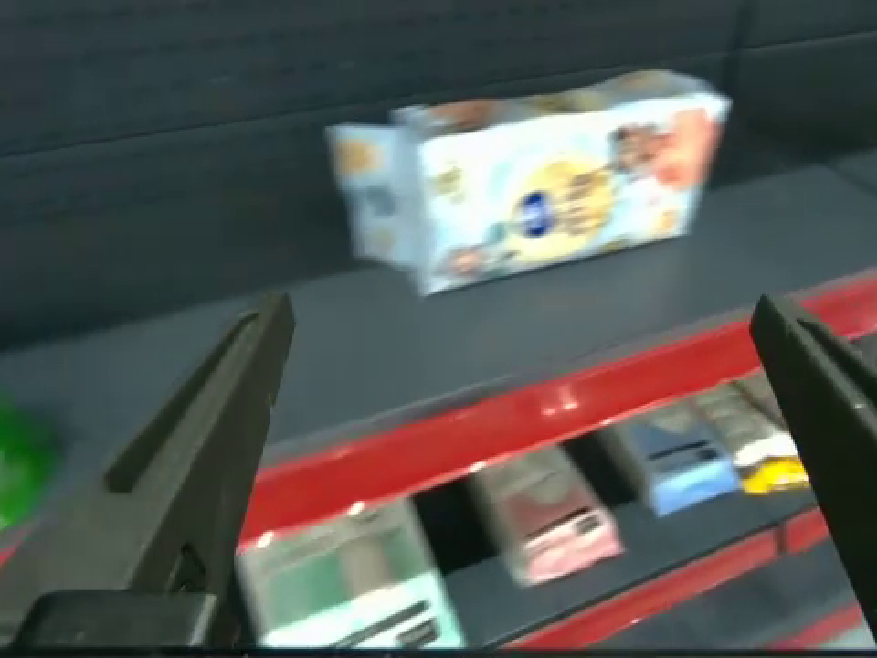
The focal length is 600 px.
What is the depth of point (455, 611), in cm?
65.1
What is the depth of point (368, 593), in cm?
60.9
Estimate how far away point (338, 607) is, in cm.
59.9
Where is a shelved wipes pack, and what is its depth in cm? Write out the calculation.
Pixel: (530, 174)
Edges: (522, 97), (561, 261)
Size in the image = √((561 − 522)² + (261 − 97)²) = 169 px
True size ≈ 11.1 cm
Distance from the camera = focal length × true size ÷ size in the image = 600 × 11.1 ÷ 169 = 39.4 cm
